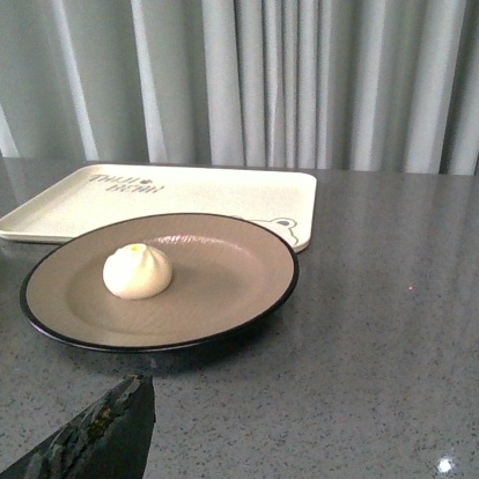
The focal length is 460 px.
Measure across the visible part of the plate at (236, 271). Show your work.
True span ~ 21.6 cm
Edge pixels: (21, 300), (297, 265)
Apparent span = sqrt((297 - 21)**2 + (300 - 265)**2) = 278 px
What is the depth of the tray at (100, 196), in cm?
60.6
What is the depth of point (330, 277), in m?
0.48
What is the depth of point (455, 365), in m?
0.36
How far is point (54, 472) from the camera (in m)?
0.07
